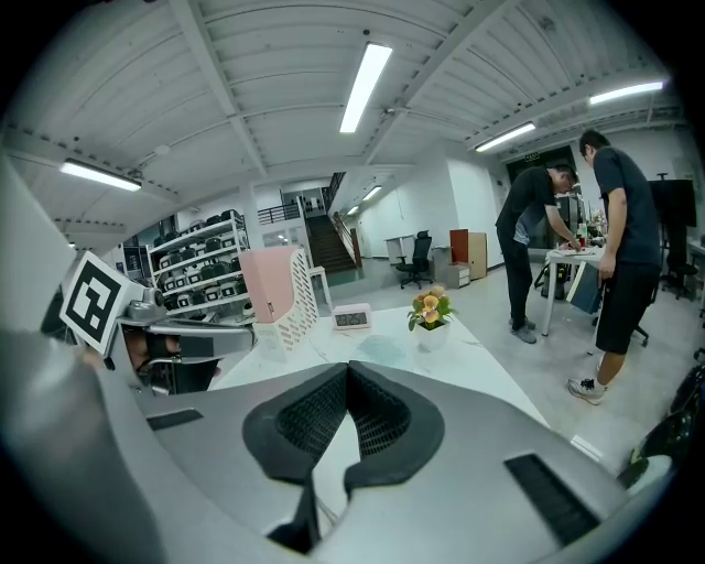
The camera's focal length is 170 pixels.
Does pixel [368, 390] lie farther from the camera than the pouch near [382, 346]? no
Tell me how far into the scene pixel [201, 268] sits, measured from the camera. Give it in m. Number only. 2.26
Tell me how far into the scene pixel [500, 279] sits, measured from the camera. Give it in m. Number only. 2.42
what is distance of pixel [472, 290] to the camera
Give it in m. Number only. 2.34
